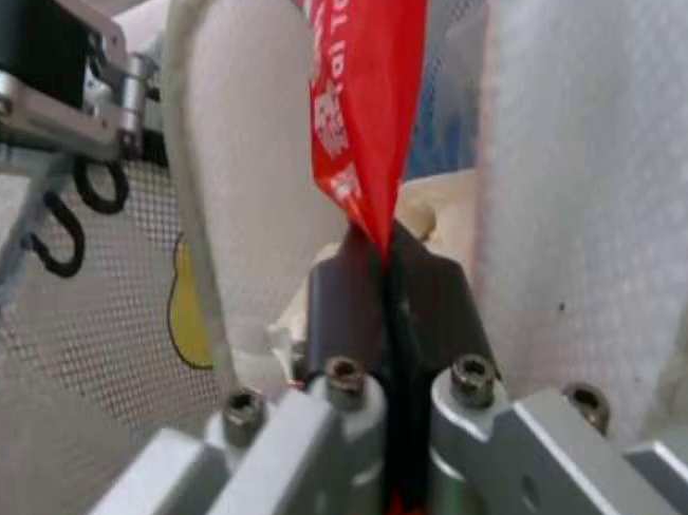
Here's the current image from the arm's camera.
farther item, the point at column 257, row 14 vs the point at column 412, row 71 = The point at column 257, row 14
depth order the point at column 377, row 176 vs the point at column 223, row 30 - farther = The point at column 223, row 30
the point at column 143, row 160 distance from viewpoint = 22 centimeters
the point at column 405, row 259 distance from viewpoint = 12 centimeters
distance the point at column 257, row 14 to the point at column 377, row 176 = 12 centimeters
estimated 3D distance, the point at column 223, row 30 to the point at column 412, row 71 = 11 centimeters
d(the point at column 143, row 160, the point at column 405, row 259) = 14 centimeters
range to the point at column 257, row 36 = 20 centimeters
